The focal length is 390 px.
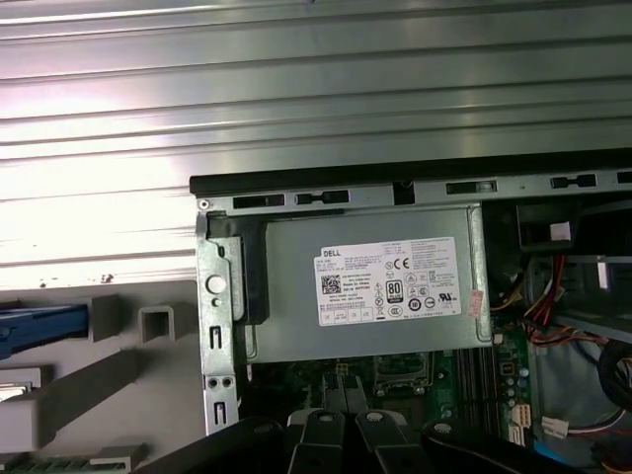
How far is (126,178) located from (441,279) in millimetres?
313

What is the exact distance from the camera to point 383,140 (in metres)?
0.379

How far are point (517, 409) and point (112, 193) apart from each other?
42.3 centimetres

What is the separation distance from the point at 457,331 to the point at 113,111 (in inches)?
14.56

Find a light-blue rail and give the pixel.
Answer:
[39,326]

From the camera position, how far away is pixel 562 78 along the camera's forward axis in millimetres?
381

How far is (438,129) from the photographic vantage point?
1.244 feet

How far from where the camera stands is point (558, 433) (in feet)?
1.126

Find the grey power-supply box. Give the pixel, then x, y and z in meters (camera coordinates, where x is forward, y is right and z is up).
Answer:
[380, 287], at (0.212, 0.035, -0.025)

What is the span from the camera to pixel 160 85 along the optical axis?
15.03 inches

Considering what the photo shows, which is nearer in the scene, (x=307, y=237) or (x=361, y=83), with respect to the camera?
(x=307, y=237)

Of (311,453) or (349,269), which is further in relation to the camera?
(349,269)

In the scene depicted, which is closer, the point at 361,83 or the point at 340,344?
the point at 340,344

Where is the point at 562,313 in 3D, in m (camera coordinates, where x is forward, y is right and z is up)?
(0.324, 0.207, -0.060)

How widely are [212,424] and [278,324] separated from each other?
5.9 centimetres

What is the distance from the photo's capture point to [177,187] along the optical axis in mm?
377

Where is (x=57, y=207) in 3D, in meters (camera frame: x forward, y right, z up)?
(0.377, -0.252, 0.033)

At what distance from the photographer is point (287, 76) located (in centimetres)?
38.2

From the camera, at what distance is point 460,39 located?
383 mm
